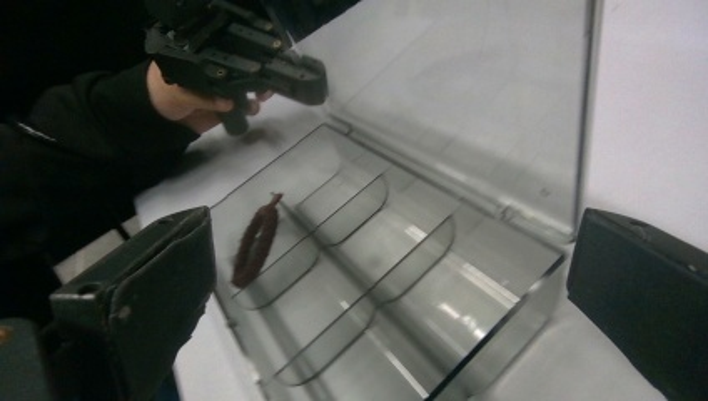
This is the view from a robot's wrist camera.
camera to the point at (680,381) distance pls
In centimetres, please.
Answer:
approximately 6.3cm
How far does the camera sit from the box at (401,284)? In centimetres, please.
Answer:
approximately 20.4cm
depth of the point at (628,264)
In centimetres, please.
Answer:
approximately 7.2cm
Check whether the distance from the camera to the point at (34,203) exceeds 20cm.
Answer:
yes
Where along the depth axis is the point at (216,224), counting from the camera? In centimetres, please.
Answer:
approximately 25.1cm
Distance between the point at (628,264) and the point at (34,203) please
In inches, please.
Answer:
approximately 17.1in
